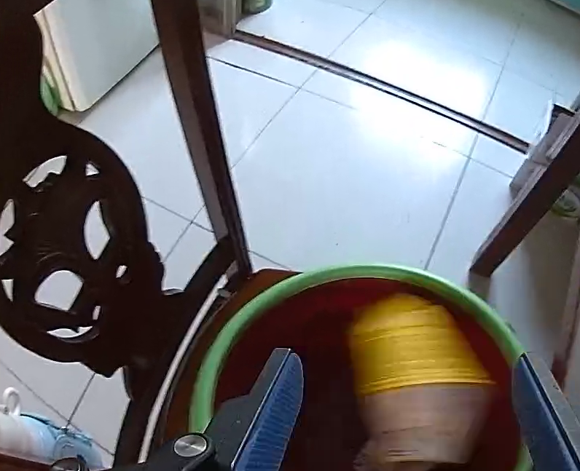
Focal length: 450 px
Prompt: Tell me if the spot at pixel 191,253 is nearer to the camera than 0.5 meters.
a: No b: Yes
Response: a

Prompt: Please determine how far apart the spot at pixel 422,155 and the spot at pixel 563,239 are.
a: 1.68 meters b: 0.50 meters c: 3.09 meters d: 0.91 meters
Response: b

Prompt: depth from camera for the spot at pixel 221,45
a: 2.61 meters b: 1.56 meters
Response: b

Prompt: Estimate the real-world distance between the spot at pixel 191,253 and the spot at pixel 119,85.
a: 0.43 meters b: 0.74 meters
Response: b

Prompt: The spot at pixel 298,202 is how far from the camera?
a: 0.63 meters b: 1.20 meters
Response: b

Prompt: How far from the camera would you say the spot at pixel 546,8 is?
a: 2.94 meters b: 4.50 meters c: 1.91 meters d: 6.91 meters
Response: c

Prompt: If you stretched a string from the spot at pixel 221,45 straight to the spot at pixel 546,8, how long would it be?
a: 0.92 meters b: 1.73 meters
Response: b

